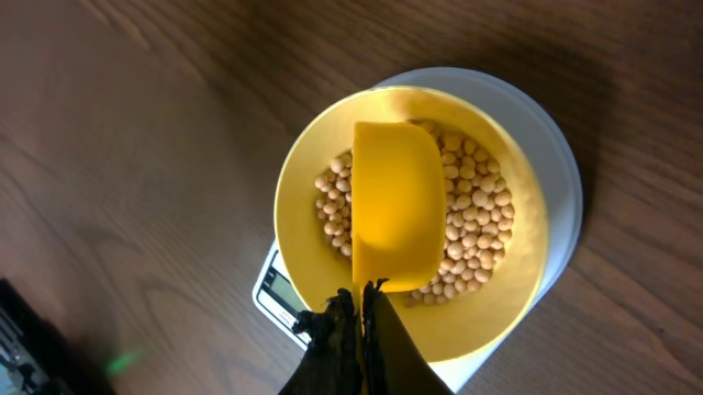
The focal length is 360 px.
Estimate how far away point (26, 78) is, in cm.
39.4
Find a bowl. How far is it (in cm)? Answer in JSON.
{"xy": [455, 328], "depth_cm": 16.1}
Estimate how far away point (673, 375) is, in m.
0.18
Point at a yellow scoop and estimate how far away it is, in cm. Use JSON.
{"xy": [399, 176], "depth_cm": 11.9}
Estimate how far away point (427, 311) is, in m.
0.18
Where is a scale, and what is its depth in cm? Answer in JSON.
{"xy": [501, 100], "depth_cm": 16.7}
